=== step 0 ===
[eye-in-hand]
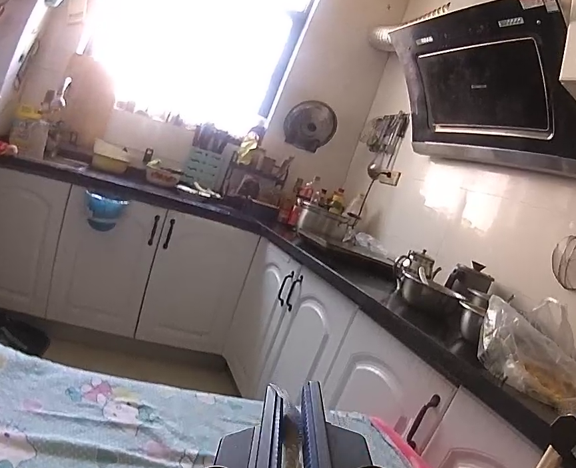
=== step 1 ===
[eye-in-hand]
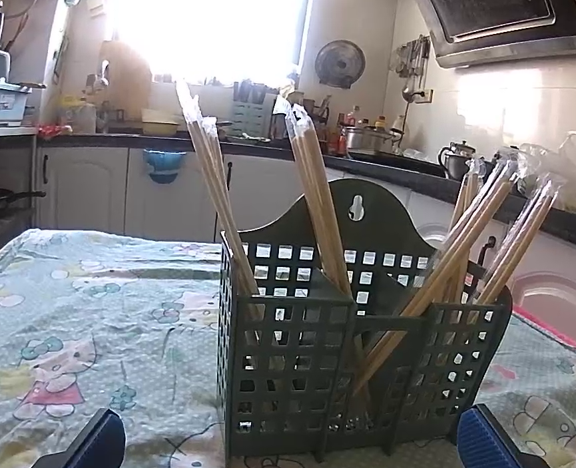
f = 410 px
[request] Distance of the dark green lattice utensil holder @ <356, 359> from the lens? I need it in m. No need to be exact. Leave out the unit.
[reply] 0.2
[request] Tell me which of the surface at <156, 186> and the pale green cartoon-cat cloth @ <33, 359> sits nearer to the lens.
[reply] pale green cartoon-cat cloth @ <33, 359>
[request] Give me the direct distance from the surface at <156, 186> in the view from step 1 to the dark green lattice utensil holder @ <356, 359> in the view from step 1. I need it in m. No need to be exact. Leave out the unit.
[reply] 1.6
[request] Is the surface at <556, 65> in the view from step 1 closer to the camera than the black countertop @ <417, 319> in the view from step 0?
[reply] Nope.
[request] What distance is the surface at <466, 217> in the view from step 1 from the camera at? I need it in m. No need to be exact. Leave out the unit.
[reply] 0.2
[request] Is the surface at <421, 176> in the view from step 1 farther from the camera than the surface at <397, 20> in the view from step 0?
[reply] Nope.
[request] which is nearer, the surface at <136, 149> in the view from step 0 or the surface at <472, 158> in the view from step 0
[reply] surface at <472, 158> in the view from step 0
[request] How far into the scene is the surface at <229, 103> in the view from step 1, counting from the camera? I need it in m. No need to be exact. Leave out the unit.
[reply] 2.2
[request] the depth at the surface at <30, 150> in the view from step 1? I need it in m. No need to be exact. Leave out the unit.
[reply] 1.5
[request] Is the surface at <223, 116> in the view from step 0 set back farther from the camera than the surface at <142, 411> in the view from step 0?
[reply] Yep.
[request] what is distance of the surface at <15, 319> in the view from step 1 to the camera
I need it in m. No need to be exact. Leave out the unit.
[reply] 0.3
